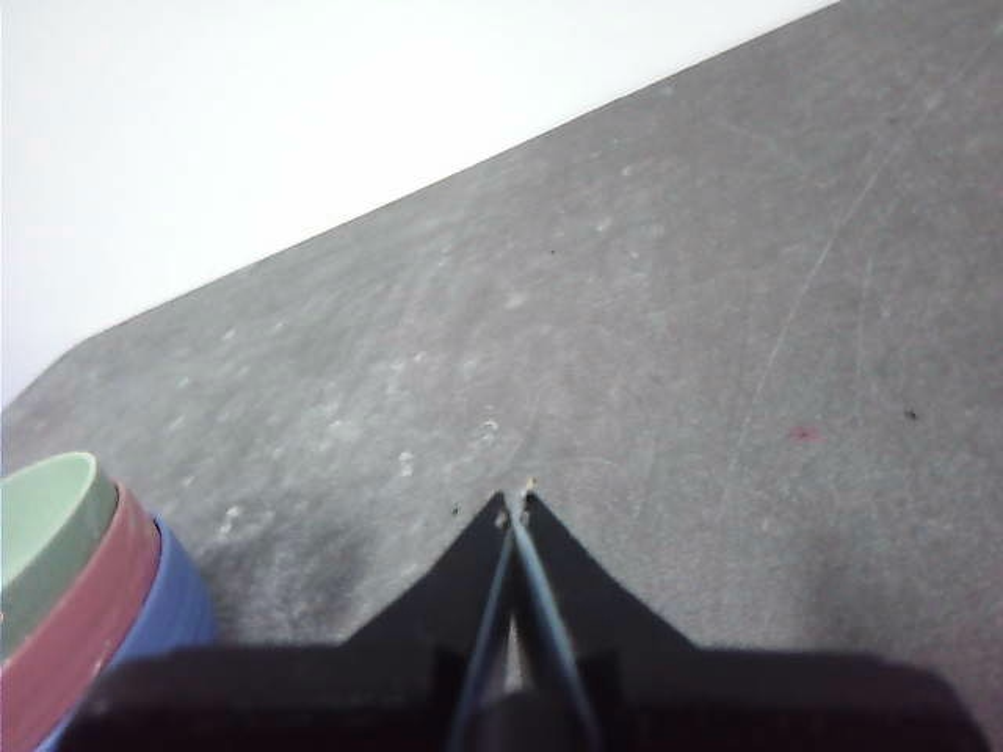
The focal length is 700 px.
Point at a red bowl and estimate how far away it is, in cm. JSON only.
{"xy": [50, 669], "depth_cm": 22.3}
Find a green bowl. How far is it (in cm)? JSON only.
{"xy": [54, 544], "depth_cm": 24.2}
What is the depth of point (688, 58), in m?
0.686
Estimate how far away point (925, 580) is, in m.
0.212
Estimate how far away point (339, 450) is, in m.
0.431
